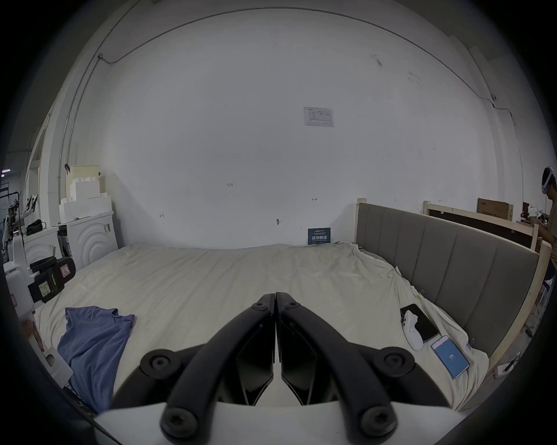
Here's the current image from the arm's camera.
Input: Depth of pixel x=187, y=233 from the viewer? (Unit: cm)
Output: 120.9 cm, roughly.
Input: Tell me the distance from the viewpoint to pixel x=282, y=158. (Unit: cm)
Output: That's 112.3 cm.
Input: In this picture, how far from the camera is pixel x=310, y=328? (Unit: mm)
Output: Its depth is about 64 mm.
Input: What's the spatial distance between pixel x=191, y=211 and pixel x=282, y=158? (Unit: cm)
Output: Around 81.4 cm.
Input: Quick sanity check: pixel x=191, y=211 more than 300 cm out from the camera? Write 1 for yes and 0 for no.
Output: 0
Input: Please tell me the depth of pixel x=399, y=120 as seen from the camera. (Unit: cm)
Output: Approximately 103.8 cm.
